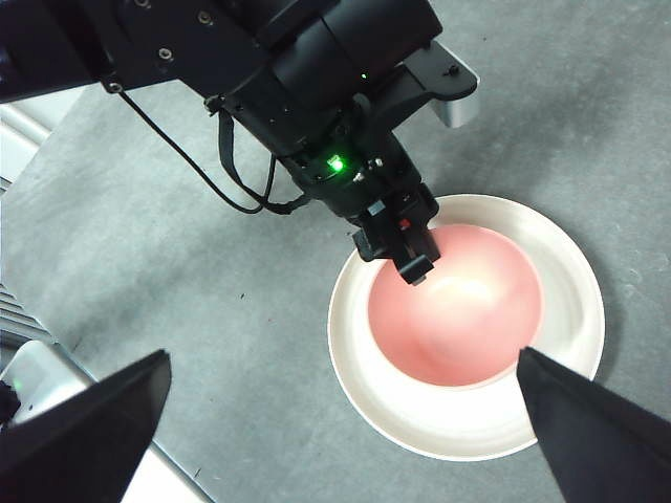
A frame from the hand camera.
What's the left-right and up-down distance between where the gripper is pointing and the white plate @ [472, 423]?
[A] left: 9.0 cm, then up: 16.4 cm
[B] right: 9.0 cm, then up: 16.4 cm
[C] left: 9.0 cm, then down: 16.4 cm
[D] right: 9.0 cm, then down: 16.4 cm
D

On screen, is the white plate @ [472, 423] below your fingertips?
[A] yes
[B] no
A

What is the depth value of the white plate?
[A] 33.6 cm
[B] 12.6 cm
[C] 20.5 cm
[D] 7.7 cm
A

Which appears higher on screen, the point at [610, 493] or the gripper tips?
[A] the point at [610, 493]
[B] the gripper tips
B

